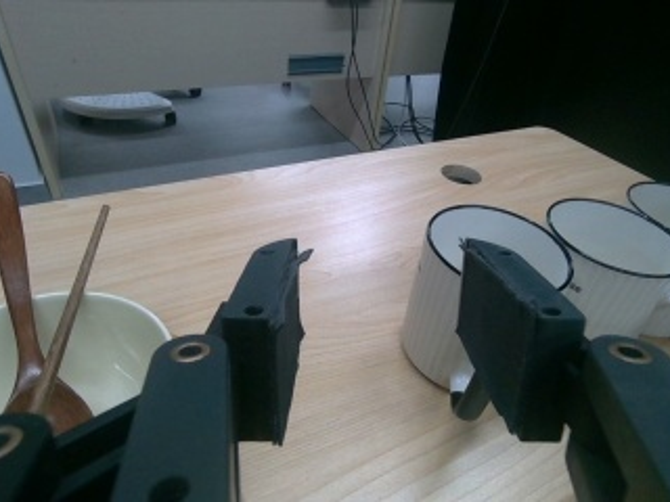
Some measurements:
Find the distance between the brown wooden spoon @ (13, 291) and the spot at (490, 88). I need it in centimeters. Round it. Around 156 centimeters, point to point.
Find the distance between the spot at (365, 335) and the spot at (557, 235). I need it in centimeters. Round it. Around 14 centimeters, point to point.
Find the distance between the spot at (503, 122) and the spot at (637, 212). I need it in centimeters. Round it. Around 143 centimeters, point to point.
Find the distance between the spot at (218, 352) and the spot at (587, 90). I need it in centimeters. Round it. Around 164 centimeters, point to point.
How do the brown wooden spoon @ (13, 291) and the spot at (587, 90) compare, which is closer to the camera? That's the brown wooden spoon @ (13, 291).
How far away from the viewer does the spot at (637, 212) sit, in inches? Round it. It's roughly 13 inches from the lens.
